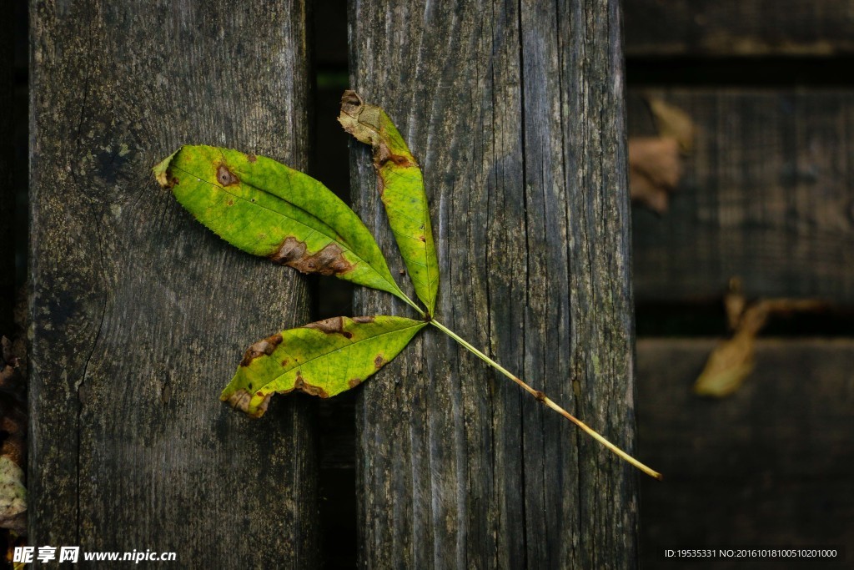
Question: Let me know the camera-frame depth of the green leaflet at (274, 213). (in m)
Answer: about 0.214 meters

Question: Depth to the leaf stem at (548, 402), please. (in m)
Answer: about 0.214 meters

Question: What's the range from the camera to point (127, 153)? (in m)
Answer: about 0.224 meters

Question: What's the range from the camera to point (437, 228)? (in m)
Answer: about 0.226 meters

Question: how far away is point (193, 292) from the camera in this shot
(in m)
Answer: about 0.224 meters

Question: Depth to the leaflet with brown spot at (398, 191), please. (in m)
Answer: about 0.219 meters

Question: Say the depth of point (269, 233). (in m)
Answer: about 0.214 meters

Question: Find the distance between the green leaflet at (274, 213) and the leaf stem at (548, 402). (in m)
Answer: about 0.105 meters

